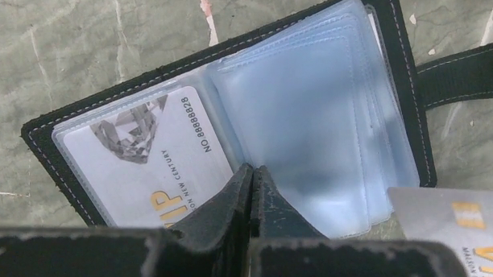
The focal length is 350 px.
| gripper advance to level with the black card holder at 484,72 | 0.022 m |
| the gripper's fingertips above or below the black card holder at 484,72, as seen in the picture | below |
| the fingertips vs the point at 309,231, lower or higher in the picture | higher |
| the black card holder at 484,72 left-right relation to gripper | right |
